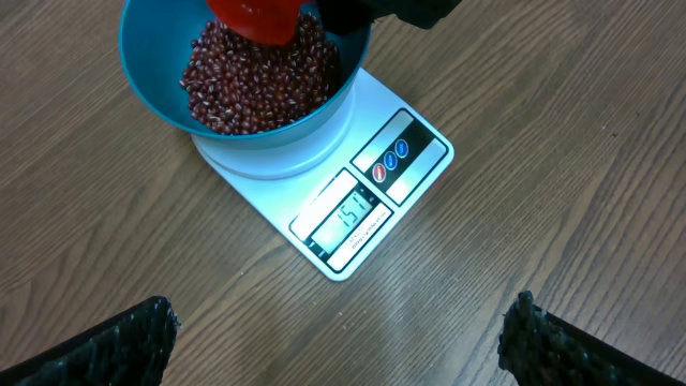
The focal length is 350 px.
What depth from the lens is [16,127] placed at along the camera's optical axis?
0.33 meters

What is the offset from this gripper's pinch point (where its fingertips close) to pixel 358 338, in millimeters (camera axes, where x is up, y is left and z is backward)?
(-79, -12, -178)

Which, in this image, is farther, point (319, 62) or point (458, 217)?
point (458, 217)

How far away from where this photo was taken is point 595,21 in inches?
13.34

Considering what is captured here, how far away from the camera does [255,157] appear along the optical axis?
26.9 cm

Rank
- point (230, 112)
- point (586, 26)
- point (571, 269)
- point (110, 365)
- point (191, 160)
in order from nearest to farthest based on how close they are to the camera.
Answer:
1. point (110, 365)
2. point (230, 112)
3. point (571, 269)
4. point (191, 160)
5. point (586, 26)

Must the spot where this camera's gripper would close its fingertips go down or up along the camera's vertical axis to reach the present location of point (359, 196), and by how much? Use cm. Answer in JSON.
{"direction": "up", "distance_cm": 3.2}

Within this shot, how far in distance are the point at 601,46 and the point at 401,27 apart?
0.635 ft

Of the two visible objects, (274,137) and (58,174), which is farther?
(58,174)

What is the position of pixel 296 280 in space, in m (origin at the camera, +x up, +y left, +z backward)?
(-0.070, 0.040, -0.285)

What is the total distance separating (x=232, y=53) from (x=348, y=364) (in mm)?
261

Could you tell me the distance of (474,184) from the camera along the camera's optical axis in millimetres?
301

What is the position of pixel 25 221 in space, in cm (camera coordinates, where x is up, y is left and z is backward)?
(-2.4, 28.2, -30.3)

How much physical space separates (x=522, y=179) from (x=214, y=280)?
0.904 feet

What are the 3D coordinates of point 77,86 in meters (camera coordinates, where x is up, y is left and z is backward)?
(0.105, 0.261, -0.336)

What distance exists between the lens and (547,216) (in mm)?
294

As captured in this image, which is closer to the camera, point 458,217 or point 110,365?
point 110,365

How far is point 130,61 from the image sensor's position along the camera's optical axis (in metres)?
0.22

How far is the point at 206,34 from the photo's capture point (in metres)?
0.28

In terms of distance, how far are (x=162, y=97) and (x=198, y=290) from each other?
6.03 inches

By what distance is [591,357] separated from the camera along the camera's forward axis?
0.06m

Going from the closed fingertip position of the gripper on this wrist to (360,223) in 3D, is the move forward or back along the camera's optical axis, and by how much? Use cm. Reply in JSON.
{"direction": "forward", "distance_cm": 18.4}

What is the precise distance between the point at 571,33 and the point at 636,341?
280mm

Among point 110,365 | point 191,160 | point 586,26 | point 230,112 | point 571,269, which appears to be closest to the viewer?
point 110,365

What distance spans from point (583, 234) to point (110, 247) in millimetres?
401

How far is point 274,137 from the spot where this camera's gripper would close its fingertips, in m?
0.15

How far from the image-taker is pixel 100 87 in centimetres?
33.5
